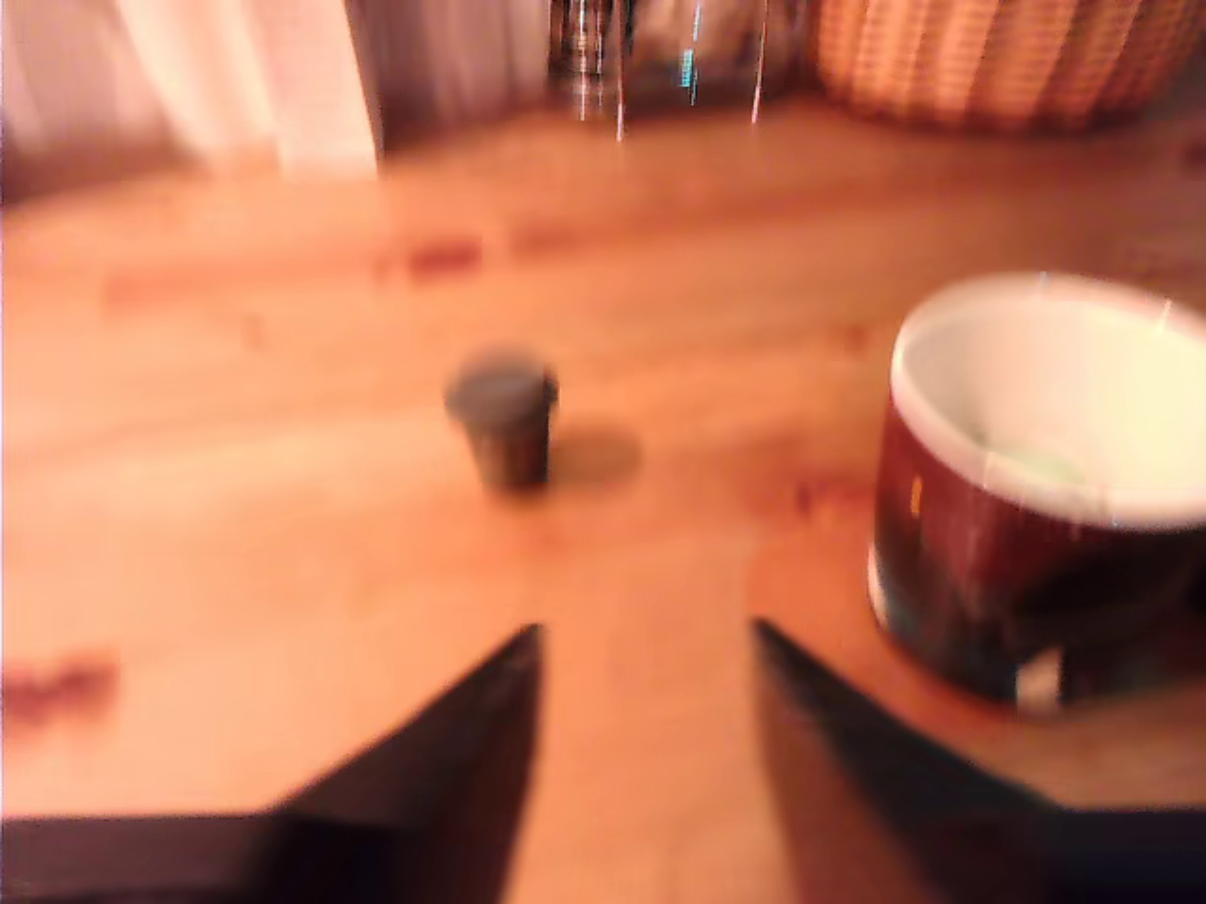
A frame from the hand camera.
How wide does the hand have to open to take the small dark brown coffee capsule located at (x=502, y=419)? Approximately 2.9 centimetres.
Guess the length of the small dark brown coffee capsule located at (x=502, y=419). It comes to about 4.7 centimetres.
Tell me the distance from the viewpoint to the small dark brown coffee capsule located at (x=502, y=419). Approximately 25.6 centimetres.
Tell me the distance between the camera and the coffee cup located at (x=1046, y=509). Approximately 17.1 centimetres.
